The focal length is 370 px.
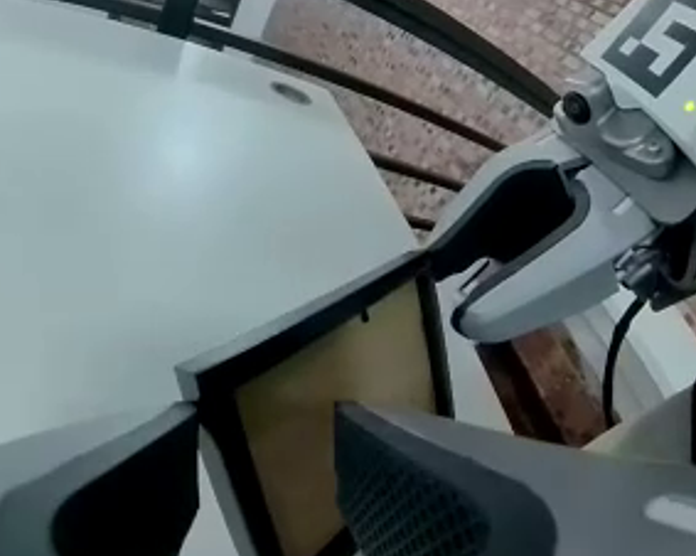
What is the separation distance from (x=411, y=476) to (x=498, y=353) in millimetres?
1700

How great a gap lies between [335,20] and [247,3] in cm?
225.1

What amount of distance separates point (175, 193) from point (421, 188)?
6.716 feet

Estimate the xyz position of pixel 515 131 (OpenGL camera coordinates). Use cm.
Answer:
(82.3, 67.6, -167.7)

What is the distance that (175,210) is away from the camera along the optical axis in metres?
0.24

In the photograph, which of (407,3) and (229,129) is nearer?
(229,129)

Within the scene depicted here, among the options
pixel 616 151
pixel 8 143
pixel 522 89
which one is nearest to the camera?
pixel 616 151

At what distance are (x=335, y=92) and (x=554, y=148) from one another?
3.25 metres

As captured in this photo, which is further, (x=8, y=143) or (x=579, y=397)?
(x=579, y=397)

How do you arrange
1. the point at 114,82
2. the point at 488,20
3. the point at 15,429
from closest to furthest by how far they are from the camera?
the point at 15,429, the point at 114,82, the point at 488,20

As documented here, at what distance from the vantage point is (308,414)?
0.407 feet

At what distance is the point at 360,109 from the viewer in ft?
8.93

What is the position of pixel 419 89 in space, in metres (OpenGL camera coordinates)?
(0.491, 1.187, -2.220)

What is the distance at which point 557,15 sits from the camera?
1.46m

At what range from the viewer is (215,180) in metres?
0.28

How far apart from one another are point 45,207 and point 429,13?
81.2 centimetres

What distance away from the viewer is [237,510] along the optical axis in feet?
0.35

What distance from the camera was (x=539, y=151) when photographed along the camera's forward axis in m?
0.19

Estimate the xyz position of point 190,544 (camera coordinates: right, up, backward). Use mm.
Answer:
(-57, -109, -126)

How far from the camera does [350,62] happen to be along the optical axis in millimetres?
2881

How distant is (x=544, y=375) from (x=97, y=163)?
1628mm

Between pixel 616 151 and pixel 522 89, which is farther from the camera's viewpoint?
pixel 522 89

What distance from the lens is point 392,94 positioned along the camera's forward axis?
84.0 centimetres
